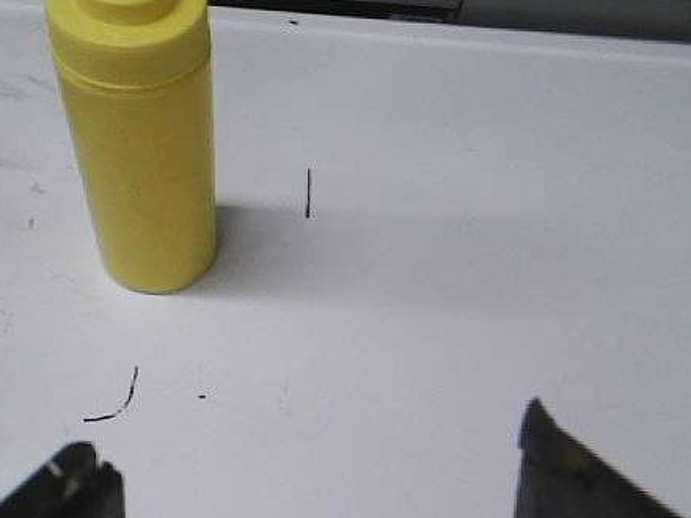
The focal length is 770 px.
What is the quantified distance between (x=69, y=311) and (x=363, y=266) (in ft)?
0.527

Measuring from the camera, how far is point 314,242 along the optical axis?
1.448ft

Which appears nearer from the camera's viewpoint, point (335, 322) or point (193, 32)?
point (193, 32)

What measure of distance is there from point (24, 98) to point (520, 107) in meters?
0.321

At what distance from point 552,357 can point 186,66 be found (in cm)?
24.4

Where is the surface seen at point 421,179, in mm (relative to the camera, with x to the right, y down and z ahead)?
(47, -49, 480)

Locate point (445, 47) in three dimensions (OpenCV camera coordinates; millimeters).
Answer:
(70, -148, 556)

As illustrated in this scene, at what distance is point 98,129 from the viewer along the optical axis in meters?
0.308

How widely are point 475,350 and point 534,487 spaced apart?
0.310 m

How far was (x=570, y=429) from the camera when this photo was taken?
393 mm

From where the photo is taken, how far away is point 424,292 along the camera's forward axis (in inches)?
16.95

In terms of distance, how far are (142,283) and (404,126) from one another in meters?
0.205

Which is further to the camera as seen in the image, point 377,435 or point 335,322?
point 335,322

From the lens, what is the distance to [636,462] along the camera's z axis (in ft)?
1.268

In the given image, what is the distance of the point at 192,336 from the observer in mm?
395

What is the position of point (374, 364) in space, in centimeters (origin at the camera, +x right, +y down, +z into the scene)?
(1.5, 5.5, 40.0)

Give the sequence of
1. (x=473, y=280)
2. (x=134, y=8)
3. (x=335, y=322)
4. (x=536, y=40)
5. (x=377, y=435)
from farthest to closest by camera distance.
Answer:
(x=536, y=40)
(x=473, y=280)
(x=335, y=322)
(x=377, y=435)
(x=134, y=8)

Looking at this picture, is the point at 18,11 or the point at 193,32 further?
the point at 18,11

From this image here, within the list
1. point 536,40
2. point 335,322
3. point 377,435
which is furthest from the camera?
point 536,40

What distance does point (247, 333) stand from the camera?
40.1 centimetres

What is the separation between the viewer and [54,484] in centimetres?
9.3

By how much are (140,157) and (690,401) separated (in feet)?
0.987

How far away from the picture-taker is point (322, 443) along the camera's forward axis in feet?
1.215
